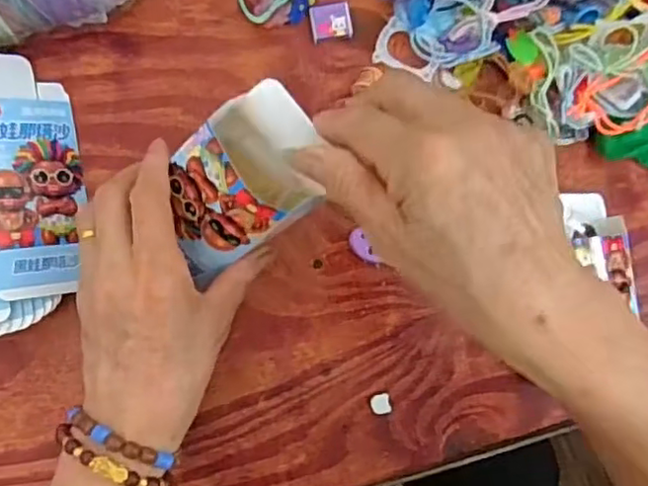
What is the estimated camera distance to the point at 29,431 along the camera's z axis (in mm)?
366

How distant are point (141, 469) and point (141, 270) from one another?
0.317 ft

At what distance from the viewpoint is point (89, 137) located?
388 millimetres

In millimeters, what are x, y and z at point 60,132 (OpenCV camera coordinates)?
(-165, -68, 380)

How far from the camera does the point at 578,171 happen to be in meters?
0.446

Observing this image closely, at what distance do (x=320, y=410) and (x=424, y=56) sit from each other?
23.8cm

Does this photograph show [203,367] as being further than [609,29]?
No

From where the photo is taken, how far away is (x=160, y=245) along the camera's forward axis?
0.968 ft

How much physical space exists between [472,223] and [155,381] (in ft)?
0.526

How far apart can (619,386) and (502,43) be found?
0.257m

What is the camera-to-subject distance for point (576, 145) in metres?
0.447

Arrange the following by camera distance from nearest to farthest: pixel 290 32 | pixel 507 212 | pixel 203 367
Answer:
pixel 507 212 < pixel 203 367 < pixel 290 32

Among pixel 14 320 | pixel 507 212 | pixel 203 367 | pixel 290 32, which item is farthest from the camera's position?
pixel 290 32

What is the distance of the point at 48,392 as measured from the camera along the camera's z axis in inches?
14.62

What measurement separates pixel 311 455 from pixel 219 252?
0.492 feet

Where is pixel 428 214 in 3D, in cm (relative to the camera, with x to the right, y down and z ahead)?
(3.9, -1.0, 25.1)

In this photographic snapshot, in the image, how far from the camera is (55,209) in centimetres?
36.9

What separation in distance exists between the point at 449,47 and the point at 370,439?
10.15 inches

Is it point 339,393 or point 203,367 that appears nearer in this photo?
point 203,367

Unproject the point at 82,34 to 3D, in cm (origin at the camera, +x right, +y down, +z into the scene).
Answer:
(-15.6, -13.3, 39.5)

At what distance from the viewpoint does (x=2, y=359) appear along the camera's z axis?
36.4 cm

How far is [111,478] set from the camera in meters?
0.281
